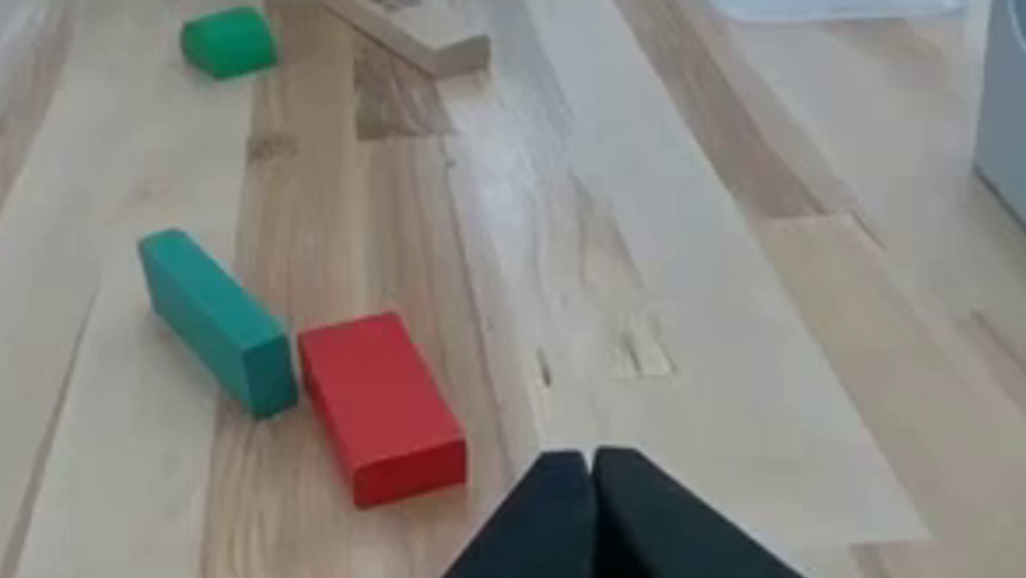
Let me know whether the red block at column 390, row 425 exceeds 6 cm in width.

no

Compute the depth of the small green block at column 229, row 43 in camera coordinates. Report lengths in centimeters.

50.6 cm or so.

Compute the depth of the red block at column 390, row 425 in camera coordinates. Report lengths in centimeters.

I'd say 29.0 cm.

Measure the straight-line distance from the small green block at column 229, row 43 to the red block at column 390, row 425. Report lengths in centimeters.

Close to 27.7 cm.

